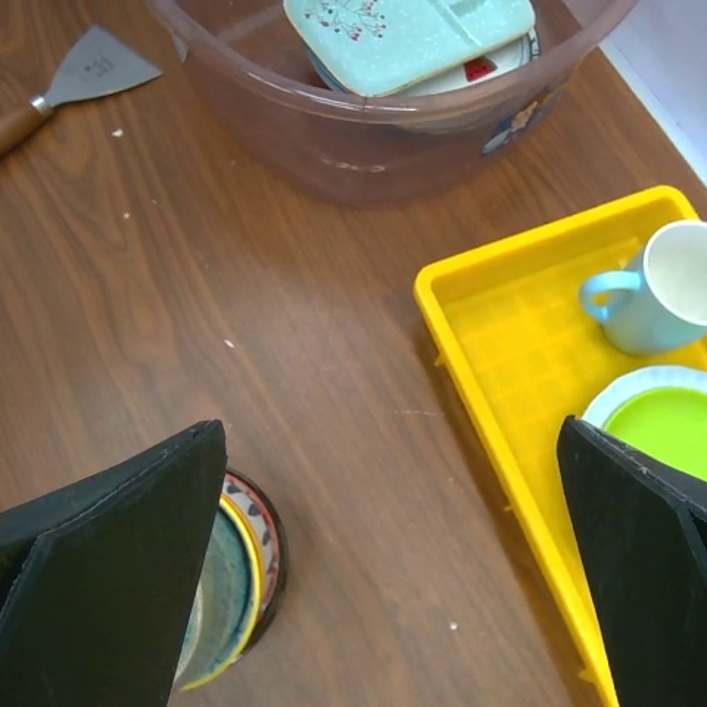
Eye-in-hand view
Would you disagree or agree that, from the camera's view, the mug is not on the gripper's left?
agree
If I push the mug from its left side, will it move toward the centre or away from the centre of the photo?
away from the centre
